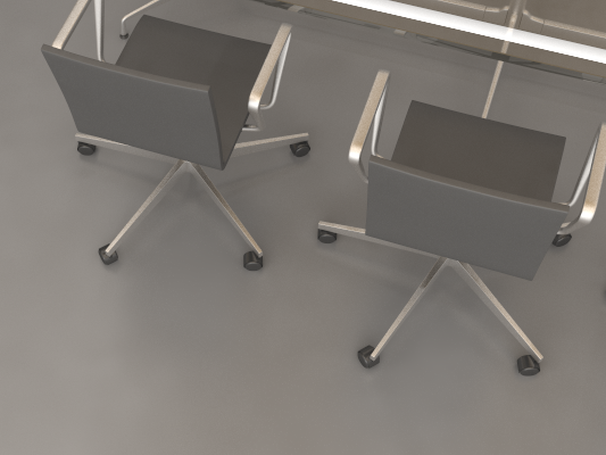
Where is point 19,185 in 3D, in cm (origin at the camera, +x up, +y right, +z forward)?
(13, -88, 308)

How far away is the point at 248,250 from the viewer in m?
2.97

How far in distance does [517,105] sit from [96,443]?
1.68 m

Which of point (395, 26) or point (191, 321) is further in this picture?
point (191, 321)

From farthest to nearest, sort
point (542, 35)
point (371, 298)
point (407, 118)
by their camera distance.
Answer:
1. point (371, 298)
2. point (407, 118)
3. point (542, 35)

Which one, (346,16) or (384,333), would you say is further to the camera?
(384,333)

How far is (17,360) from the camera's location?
2.77m

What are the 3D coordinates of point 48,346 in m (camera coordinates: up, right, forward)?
(-0.34, -0.72, 2.79)

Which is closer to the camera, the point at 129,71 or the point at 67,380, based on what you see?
the point at 129,71

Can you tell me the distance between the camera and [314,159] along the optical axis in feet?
10.3

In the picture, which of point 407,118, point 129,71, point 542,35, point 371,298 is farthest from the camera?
point 371,298

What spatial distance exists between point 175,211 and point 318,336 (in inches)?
23.5

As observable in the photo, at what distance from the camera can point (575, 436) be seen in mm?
2689

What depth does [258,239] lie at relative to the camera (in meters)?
2.99

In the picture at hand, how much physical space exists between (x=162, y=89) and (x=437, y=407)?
113cm

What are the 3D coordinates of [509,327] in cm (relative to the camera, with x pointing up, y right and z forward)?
(-27, 55, 277)

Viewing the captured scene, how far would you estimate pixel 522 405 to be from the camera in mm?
2731

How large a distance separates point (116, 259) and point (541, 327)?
1.22 metres

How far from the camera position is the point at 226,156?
2.63m

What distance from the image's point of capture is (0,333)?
9.21ft

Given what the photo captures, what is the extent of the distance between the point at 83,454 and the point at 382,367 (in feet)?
2.76

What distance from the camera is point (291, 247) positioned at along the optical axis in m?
2.98

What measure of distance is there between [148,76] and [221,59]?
0.55 m
